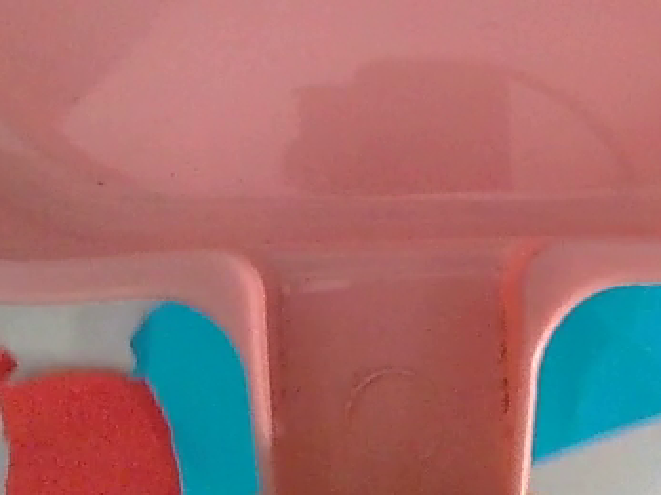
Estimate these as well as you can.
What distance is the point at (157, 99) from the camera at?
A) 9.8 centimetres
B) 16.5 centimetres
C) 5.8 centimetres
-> A) 9.8 centimetres
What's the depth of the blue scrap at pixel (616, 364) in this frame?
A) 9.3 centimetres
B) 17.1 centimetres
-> B) 17.1 centimetres
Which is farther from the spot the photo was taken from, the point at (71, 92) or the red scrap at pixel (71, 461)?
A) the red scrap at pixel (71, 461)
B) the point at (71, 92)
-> A) the red scrap at pixel (71, 461)
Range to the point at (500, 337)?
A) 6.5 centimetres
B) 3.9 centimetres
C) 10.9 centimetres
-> A) 6.5 centimetres
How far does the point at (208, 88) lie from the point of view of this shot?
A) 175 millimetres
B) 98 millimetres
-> B) 98 millimetres
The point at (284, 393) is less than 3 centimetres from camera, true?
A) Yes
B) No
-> B) No
